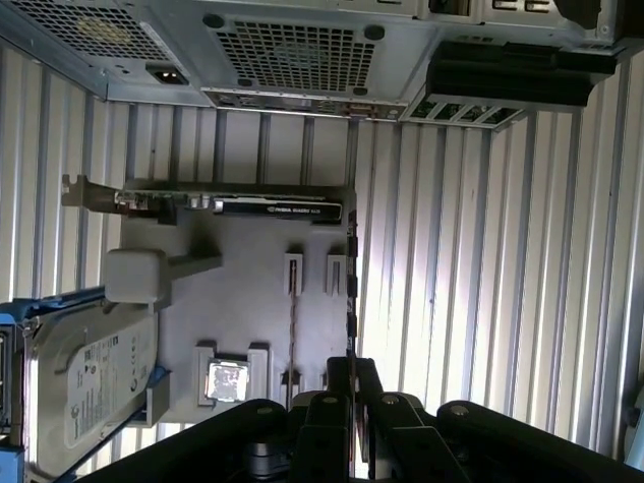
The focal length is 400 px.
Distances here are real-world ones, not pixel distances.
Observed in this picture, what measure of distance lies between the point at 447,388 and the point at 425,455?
309 millimetres

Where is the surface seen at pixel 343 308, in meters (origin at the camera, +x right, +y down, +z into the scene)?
(0.019, 0.059, 0.351)

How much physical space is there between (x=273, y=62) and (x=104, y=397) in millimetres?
247

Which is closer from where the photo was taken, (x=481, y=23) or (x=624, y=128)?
(x=481, y=23)

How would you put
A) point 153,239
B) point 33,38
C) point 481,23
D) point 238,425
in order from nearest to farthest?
point 238,425 < point 481,23 < point 33,38 < point 153,239

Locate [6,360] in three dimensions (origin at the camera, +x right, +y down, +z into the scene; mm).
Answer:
(-163, 61, 205)

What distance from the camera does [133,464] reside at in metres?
0.08

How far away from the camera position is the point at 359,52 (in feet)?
0.74

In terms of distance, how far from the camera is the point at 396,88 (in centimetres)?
27.4

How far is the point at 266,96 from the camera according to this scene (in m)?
0.30

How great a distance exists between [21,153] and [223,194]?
21.9 cm

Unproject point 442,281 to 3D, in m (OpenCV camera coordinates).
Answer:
(0.108, 0.036, 0.359)

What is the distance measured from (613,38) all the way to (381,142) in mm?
187

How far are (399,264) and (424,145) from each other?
0.11 metres

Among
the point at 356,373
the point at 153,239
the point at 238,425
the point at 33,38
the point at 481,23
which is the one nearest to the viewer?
the point at 238,425

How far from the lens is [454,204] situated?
35.7 cm

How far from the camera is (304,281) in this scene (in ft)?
1.15

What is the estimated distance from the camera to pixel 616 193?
0.36 meters

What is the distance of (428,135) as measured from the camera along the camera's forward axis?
355 millimetres

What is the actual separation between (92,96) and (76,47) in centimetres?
6.8

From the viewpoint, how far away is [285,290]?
0.34m

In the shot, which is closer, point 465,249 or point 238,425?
point 238,425

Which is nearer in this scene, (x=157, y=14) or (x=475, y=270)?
(x=157, y=14)
